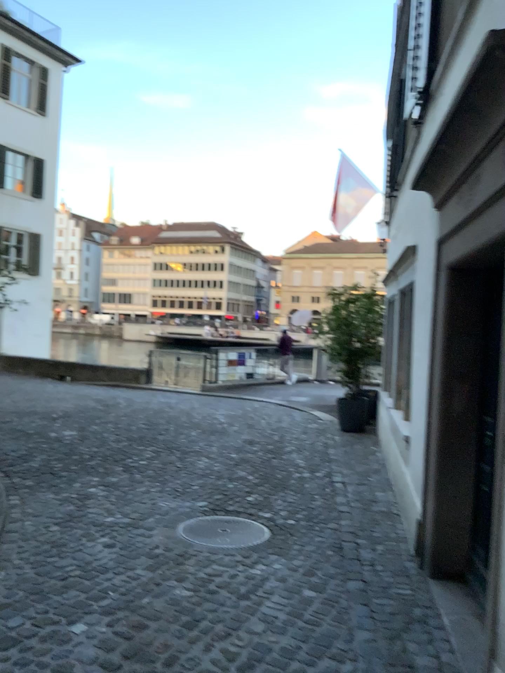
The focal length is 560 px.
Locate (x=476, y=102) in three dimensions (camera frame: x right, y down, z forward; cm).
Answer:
(96, -96, 240)

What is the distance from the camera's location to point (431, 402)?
369cm

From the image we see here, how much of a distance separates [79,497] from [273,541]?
1698 millimetres

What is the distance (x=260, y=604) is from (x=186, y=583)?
0.47 meters

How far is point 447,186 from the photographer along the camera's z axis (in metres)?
3.28

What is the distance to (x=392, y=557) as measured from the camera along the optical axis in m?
3.91

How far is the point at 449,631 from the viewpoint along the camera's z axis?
294 centimetres

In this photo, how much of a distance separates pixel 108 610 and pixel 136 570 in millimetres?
504

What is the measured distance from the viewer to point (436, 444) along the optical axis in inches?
141

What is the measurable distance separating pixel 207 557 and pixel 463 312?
2276mm

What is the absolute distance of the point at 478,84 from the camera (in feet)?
7.36

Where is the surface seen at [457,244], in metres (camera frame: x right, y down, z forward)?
(1.13, -0.46, 3.09)

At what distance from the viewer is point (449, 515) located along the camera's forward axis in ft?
11.5

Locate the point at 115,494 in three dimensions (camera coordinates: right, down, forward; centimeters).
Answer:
(-116, 141, 482)

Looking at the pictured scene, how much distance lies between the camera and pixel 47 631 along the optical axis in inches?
105

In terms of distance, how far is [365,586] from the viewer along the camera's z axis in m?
3.43
